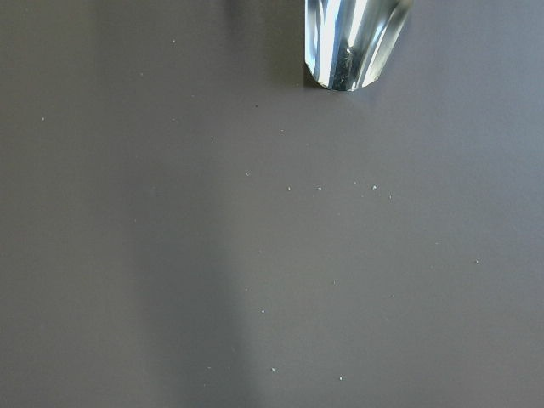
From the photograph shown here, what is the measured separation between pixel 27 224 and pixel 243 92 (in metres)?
0.24

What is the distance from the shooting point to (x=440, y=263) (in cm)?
38.0

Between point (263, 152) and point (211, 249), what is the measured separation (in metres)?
0.11

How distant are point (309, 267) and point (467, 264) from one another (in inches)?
5.99

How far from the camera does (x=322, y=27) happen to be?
0.34 meters

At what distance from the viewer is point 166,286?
15.08 inches

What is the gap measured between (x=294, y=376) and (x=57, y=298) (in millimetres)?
245

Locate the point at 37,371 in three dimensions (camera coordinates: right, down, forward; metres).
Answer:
(-0.233, 0.167, 0.388)

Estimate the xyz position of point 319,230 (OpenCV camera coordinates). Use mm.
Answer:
(44, 27, 379)

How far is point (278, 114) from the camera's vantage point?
1.225 feet

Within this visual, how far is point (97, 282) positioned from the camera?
0.38 meters

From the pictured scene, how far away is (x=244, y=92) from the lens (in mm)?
372

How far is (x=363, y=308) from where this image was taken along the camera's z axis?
0.38m

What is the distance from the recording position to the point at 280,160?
376mm

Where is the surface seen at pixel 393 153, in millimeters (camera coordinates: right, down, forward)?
(115, -47, 375)

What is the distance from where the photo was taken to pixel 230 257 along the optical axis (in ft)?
1.25

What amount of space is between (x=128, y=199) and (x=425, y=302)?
0.30 m

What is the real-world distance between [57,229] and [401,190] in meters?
0.33
